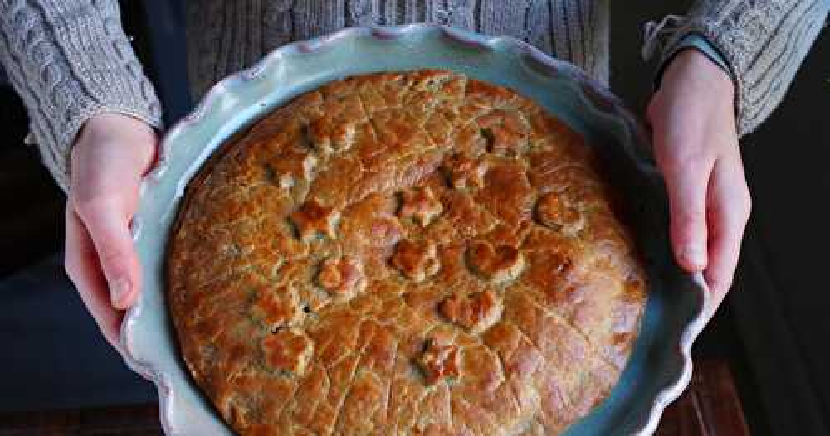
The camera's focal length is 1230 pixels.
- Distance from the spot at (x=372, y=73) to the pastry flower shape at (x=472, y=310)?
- approx 204mm
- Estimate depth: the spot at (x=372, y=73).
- 884mm.
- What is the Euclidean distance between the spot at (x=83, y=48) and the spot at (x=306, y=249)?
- Somewhere around 219mm.
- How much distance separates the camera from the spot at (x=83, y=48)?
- Roughly 861mm.
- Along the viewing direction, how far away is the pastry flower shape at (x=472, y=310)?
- Its depth is about 780mm.
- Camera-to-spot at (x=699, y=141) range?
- Its depth is about 803mm.
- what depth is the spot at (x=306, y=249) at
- Roughly 808mm from the viewpoint.
